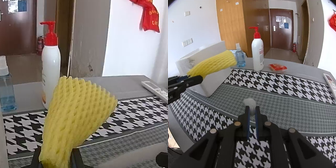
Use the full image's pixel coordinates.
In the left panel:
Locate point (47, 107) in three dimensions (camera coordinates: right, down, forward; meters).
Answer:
(-0.083, 0.051, 0.351)

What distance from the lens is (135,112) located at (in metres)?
0.40

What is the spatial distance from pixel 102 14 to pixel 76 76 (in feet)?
3.05

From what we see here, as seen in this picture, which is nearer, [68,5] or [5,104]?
[5,104]

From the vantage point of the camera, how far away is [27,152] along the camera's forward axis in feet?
0.78

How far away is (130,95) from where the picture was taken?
0.48 m

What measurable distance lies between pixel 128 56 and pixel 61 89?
4.900ft

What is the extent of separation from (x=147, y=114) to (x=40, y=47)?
341.0cm

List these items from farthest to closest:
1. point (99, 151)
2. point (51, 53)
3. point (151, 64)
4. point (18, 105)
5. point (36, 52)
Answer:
1. point (36, 52)
2. point (151, 64)
3. point (18, 105)
4. point (51, 53)
5. point (99, 151)

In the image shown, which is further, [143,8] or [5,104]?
[143,8]

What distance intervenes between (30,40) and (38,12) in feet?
2.30

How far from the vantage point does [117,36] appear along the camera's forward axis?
4.611 ft

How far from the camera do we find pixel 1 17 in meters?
3.00

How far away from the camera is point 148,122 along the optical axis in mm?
365

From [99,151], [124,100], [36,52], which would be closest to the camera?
[99,151]

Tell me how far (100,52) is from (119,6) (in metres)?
0.49

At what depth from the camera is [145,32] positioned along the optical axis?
1511 millimetres

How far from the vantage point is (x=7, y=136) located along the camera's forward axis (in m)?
0.26

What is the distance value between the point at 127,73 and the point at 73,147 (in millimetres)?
1608

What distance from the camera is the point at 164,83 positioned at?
1980 mm

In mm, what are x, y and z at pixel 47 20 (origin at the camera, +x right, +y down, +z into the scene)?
(-702, -1352, 3110)

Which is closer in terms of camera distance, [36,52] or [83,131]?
[83,131]

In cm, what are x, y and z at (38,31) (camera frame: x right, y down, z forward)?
(-100.8, -126.7, 350.1)
